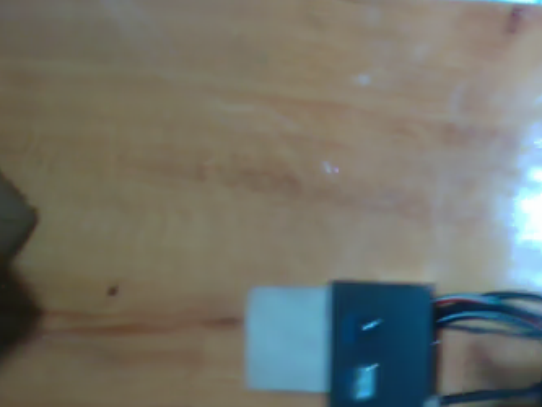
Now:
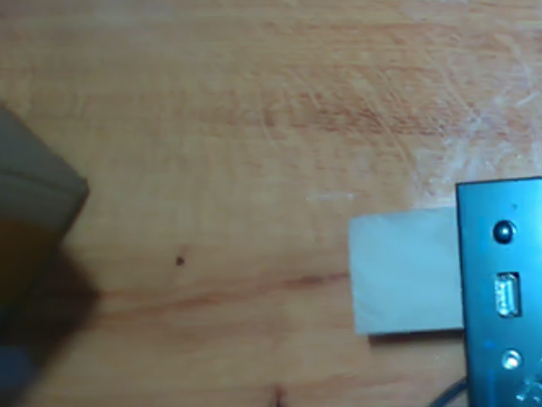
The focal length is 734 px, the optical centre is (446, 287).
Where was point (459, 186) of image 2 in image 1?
[335, 284]
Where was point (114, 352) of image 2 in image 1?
[50, 365]
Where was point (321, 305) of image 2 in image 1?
[233, 345]
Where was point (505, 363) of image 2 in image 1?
out of view
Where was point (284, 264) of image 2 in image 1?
[204, 305]
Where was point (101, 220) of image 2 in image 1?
[47, 247]
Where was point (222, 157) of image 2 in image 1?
[158, 202]
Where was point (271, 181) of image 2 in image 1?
[199, 229]
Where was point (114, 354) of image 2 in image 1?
[50, 367]
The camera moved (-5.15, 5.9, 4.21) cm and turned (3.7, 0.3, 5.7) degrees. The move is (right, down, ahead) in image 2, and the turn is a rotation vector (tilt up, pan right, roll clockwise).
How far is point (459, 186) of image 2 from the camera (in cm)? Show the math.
Same point in image 1: (335, 284)
Lens distortion: small
Corrected for the turn = (335, 284) rotated by (-3.7, -0.3, -5.7) degrees = (333, 343)
Shift in y = 343 - 186 = 157 px
Pixels from centre = 343 - 287 = 56 px
Depth = (focal length × move down - pixels from centre × move ahead) / shift = (734 × 5.9 - 56 × 4.21) / 157 = (4330.6 - 235.76) / 157 = 4094.84 / 157 = 26.1 cm
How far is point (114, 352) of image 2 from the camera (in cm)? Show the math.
Same point in image 1: (50, 365)
Lens distortion: small
Corrected for the turn = (50, 365) rotated by (-3.7, -0.3, -5.7) degrees = (53, 453)
Shift in y = 453 - 352 = 101 px
Pixels from centre = 453 - 287 = 166 px
Depth = (focal length × move down - pixels from centre × move ahead) / shift = (734 × 5.9 - 166 × 4.21) / 101 = (4330.6 - 698.86) / 101 = 3631.74 / 101 = 36.0 cm
